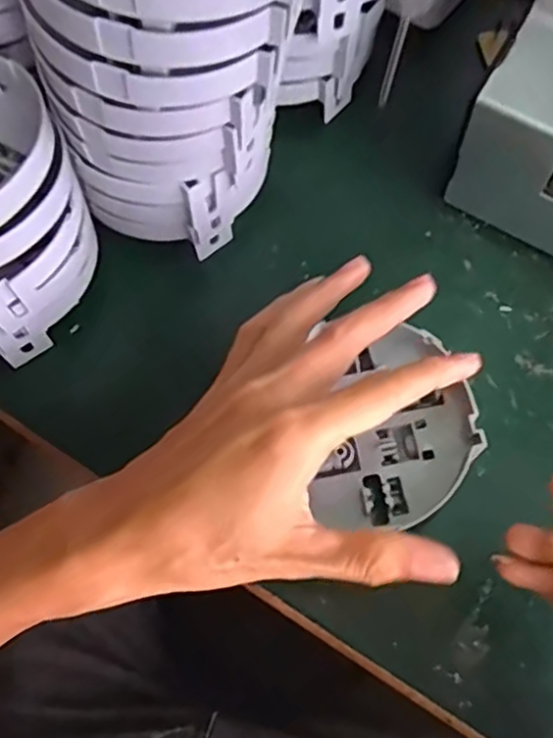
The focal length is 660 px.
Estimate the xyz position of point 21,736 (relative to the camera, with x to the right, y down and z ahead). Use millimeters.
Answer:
(-177, 256, 440)

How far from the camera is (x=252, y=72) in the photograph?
267mm

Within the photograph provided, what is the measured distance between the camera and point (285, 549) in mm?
243

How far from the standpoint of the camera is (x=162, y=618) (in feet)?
1.728

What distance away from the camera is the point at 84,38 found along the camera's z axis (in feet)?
0.803

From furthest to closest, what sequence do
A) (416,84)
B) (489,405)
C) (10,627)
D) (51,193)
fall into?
1. (416,84)
2. (489,405)
3. (51,193)
4. (10,627)

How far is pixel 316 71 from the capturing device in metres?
0.369

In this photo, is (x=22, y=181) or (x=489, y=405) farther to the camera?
(x=489, y=405)

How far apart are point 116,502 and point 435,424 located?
0.151m

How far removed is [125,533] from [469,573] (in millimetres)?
162

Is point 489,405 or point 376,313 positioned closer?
point 376,313

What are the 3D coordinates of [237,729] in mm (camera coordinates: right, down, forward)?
(-28, 262, 455)

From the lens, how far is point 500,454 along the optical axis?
12.60 inches

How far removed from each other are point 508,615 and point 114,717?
0.307 metres

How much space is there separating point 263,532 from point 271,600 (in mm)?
72

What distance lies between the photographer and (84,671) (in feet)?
1.521

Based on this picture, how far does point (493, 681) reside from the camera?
28.1 cm

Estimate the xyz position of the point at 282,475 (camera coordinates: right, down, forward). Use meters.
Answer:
(0.003, 0.040, 0.239)

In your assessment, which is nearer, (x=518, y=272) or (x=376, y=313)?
(x=376, y=313)

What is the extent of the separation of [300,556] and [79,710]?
0.308 meters

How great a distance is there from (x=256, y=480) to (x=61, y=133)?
18.3cm

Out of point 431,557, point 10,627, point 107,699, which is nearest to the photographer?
point 431,557

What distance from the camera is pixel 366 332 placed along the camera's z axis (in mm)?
274
